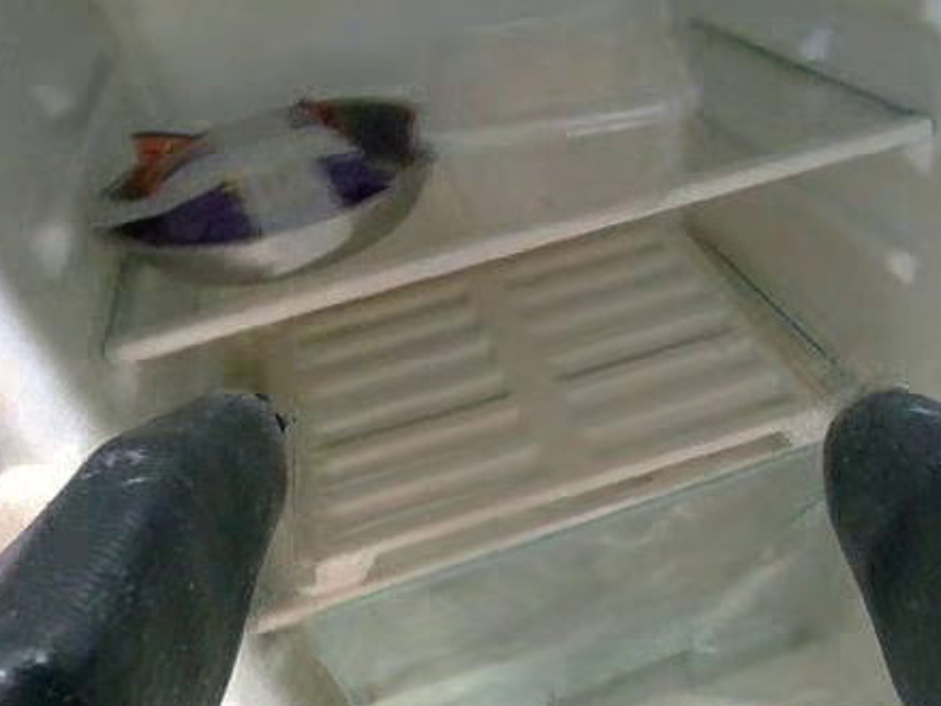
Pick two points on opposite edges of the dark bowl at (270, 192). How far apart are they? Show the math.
Physical size ≈ 15.7 cm
Opposite edges: (95, 226), (429, 162)
Size in pixels = √((429 - 95)² + (226 - 162)²) = 340 px
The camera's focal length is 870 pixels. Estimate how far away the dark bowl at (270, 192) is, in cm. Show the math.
Distance = focal length · physical size / size in pixels = 870 · 15.7 / 340 = 40.2 cm
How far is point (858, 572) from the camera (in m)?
0.095
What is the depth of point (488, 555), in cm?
49.4
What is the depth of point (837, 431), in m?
0.098
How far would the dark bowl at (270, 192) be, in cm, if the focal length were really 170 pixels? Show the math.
Distance = focal length · physical size / size in pixels = 170 · 15.7 / 340 = 7.8 cm
